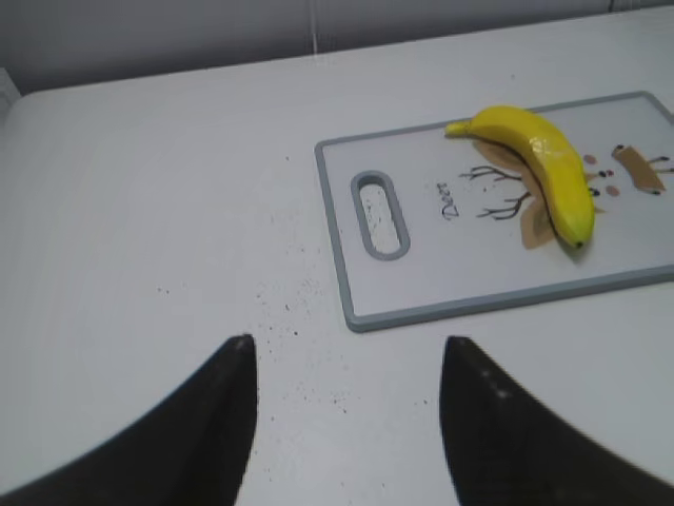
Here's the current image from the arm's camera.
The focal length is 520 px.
Q1. How much space is there between your fingertips and the grey-rimmed board at (494, 307)? Use centimeters.
A1. 30.6 centimeters away.

